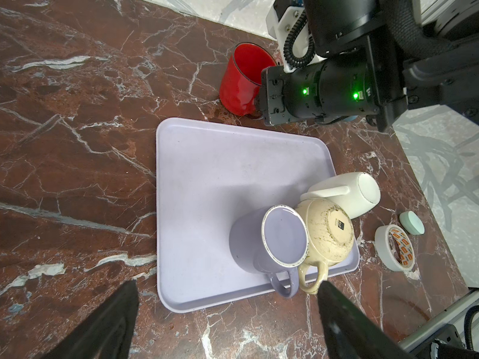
### In the camera's view, shifting the gripper which way, left or right, would narrow the sideways gap to the red mug at column 250, row 60?
A) right
B) left
A)

### Would it be wrong to say the cream mug at column 328, row 222 is in the left half of the picture?
A) yes
B) no
A)

### If I'm facing the camera, should I look to my left or right of the red mug at column 250, row 60 to find the cream mug at column 328, row 222?
A) right
B) left
B)

